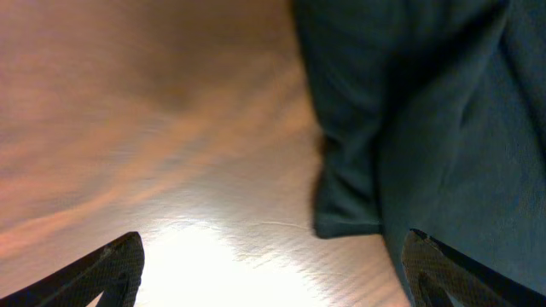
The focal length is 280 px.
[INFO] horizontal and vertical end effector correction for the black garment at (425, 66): right by 0.11 m and up by 0.05 m
